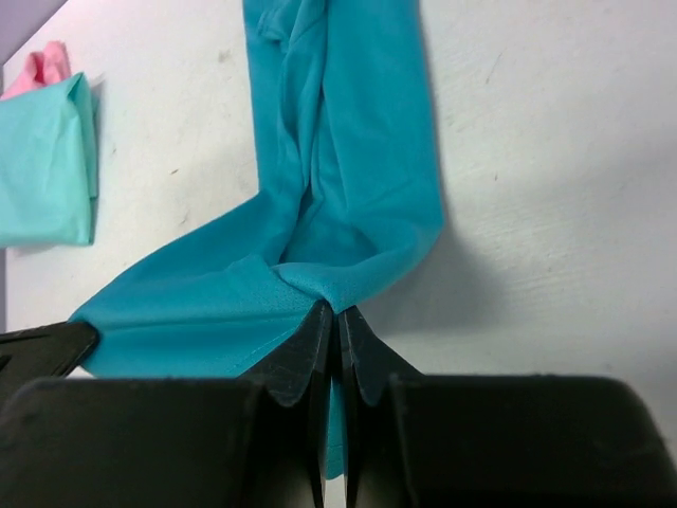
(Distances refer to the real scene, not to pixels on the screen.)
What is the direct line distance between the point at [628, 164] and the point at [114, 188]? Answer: 508 mm
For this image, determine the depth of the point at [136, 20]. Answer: 510 mm
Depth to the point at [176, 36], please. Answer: 465 mm
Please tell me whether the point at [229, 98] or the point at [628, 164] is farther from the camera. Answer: The point at [229, 98]
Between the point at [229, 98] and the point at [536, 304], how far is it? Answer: 333 mm
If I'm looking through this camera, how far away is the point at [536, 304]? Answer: 253 mm
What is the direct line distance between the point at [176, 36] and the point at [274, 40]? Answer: 170 mm
